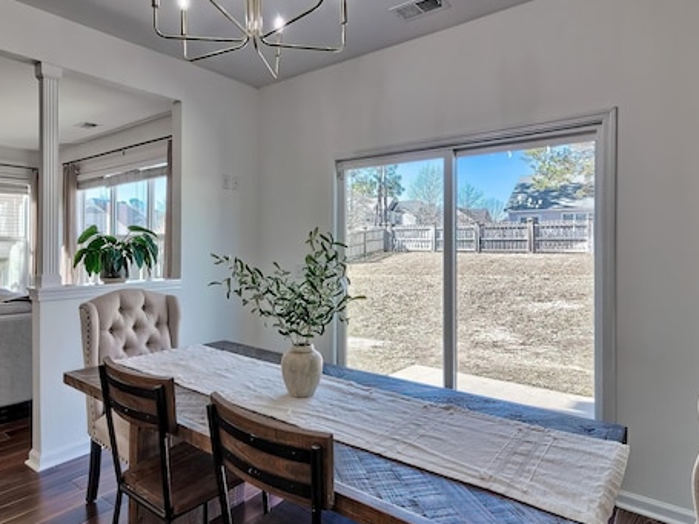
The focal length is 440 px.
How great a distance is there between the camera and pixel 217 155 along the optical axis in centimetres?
372

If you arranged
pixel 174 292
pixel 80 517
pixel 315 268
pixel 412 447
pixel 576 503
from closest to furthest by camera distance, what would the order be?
pixel 576 503 < pixel 412 447 < pixel 315 268 < pixel 80 517 < pixel 174 292

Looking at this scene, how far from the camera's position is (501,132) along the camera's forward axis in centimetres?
277

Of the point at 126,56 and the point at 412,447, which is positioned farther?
the point at 126,56

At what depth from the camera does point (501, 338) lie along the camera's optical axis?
2.89 metres

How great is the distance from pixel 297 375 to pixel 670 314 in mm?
1915

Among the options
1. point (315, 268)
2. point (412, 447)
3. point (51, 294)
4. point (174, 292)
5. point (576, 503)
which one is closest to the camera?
point (576, 503)

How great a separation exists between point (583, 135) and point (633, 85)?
0.33 metres

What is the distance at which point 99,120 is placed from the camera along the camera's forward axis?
477 cm

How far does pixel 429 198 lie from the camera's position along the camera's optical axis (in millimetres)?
3176

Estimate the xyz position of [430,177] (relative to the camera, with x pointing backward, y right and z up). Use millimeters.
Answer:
(-3159, 570, 601)

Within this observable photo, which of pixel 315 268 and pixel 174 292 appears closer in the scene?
pixel 315 268

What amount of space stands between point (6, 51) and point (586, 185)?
348 cm

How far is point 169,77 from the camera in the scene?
334 centimetres

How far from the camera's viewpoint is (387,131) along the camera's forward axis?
325 cm

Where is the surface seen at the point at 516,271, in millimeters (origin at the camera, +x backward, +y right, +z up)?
(-2824, 1038, -56)

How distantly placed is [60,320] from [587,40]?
11.7 ft

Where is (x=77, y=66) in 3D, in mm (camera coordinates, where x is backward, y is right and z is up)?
(-2789, -1804, 1293)

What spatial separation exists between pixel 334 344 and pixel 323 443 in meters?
2.59

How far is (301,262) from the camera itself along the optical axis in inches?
148

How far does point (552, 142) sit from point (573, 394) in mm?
1484

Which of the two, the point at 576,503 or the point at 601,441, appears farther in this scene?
the point at 601,441

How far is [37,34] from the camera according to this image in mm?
2588
